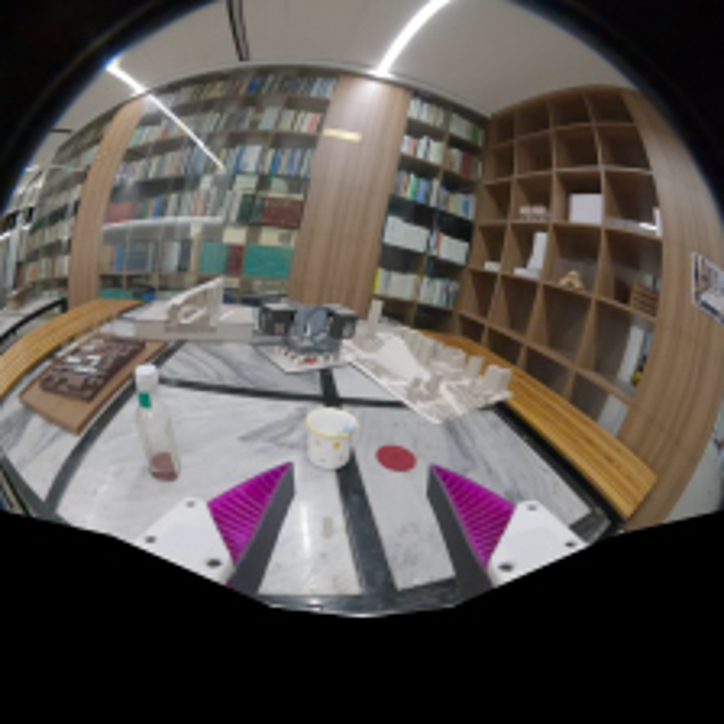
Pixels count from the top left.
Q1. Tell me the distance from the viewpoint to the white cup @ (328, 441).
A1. about 0.49 meters

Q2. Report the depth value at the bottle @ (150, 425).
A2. about 0.34 meters

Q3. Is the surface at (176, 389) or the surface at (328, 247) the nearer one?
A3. the surface at (176, 389)

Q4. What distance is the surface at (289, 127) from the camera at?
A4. about 1.84 meters

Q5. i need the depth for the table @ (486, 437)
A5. about 0.74 meters

